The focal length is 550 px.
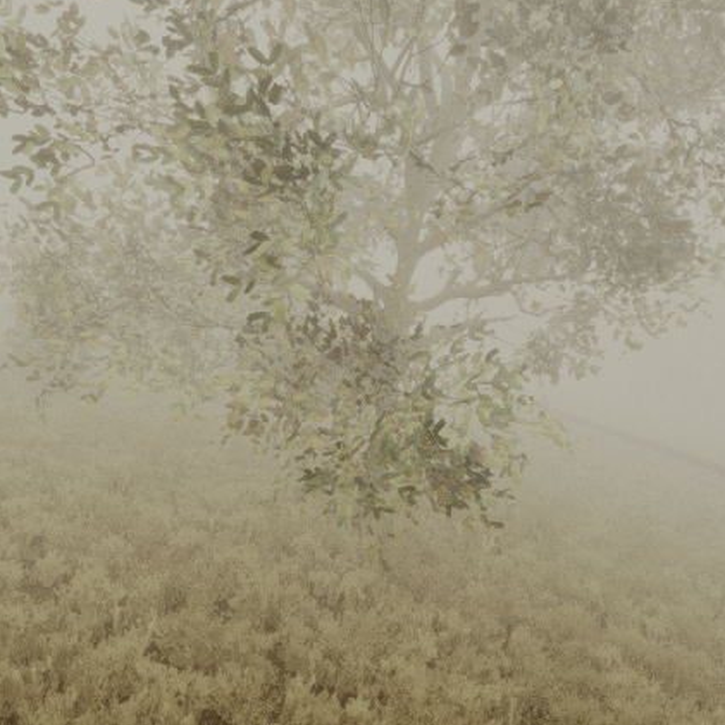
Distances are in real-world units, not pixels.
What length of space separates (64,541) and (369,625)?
4171 mm

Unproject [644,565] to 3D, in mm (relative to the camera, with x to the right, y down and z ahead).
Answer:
(5444, 3930, 10146)

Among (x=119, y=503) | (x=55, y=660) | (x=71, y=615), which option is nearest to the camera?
(x=55, y=660)

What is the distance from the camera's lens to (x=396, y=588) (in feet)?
23.7

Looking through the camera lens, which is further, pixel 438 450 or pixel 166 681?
pixel 438 450

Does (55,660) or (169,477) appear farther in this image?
(169,477)

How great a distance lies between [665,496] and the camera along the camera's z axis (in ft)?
56.3

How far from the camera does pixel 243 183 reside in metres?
5.15

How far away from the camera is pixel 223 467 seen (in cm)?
1156

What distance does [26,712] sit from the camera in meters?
4.33

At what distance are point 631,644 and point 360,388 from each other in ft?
16.7

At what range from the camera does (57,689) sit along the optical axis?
5.08 m

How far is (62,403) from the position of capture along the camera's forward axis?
13.3 m

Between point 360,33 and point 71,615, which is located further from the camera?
point 360,33

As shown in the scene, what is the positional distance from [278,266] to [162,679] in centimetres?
369

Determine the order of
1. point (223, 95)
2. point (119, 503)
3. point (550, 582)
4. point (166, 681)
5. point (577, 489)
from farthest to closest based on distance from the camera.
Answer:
1. point (577, 489)
2. point (550, 582)
3. point (119, 503)
4. point (166, 681)
5. point (223, 95)

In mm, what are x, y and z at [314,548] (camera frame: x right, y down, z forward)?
(-695, 2783, 8044)

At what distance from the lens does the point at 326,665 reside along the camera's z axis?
5.80 metres

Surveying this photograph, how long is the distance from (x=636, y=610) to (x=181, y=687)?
7.12m

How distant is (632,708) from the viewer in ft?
18.6

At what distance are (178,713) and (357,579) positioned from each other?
128 inches

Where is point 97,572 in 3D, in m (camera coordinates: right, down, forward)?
(-2.86, 2.30, 5.96)
